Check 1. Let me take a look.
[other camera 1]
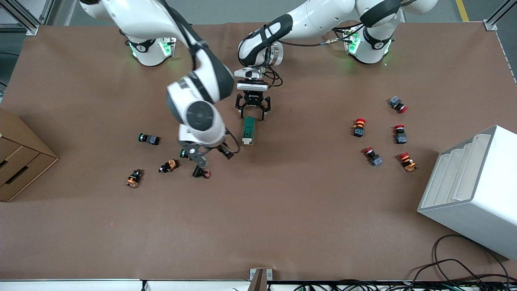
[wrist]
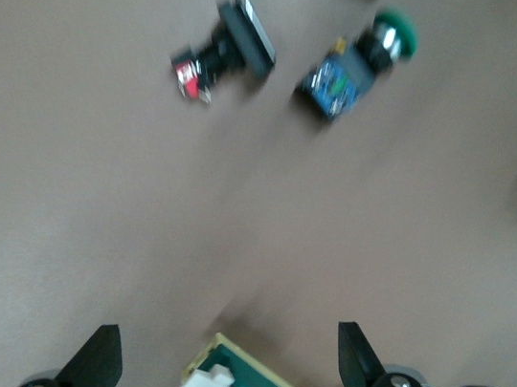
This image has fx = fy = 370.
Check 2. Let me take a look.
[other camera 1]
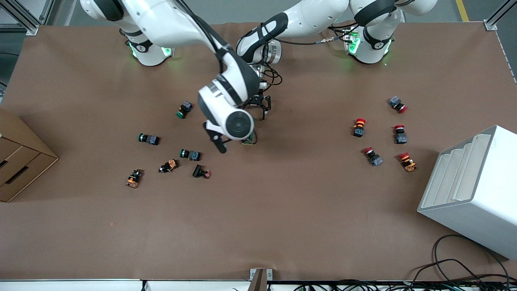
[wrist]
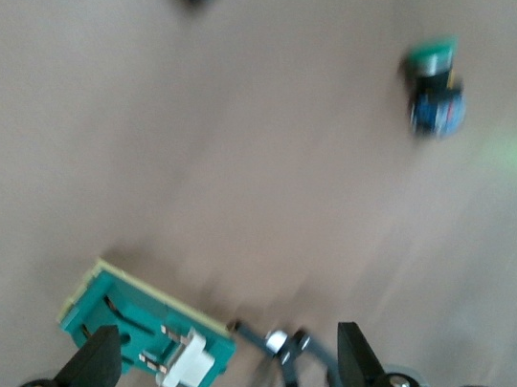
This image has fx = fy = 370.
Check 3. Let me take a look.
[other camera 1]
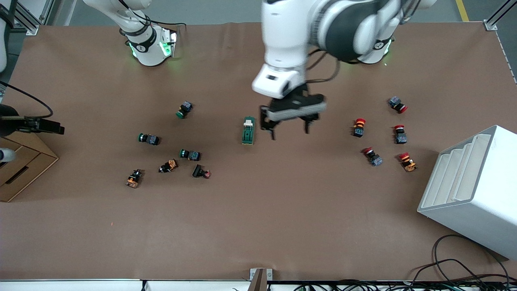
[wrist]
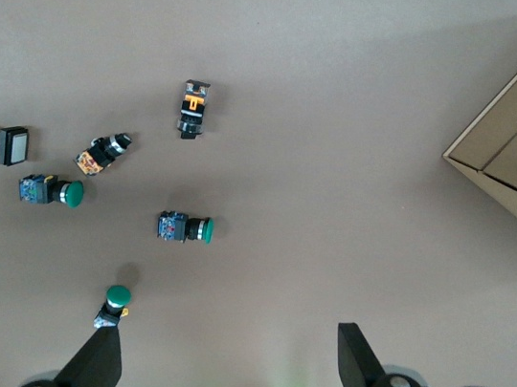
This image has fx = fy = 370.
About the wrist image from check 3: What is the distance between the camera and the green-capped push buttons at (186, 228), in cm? 54.5 centimetres from the camera.
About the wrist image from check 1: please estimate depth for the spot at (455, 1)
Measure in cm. It's 27.8 centimetres away.
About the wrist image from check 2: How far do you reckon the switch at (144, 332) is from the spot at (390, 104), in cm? It's about 26.9 centimetres.
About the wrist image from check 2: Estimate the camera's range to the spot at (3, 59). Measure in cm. 20.1 centimetres or so.
